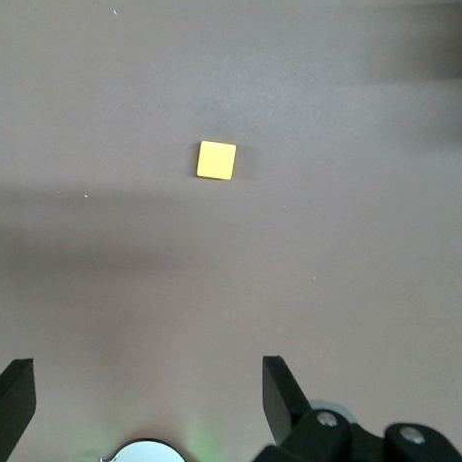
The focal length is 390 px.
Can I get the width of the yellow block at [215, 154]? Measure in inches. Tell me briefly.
My estimate is 1.9 inches.

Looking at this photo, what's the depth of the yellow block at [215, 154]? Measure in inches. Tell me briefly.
21.9 inches, roughly.

